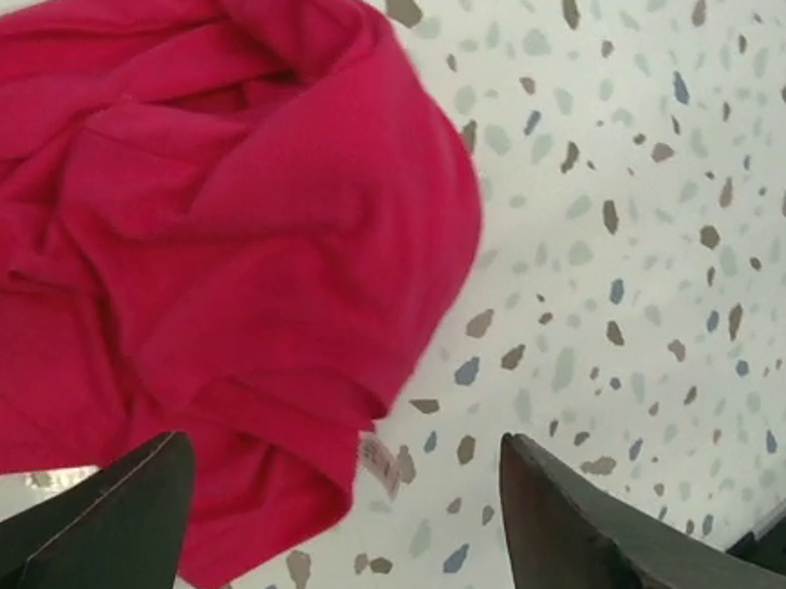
Input: For the next grasp on the cloth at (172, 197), shift left or shift right?
A. right
B. left
Output: B. left
Input: What is the depth gap between the gripper fingertips and the cloth, along the approach direction only?
A. 5 inches
B. 7 inches
Output: A. 5 inches
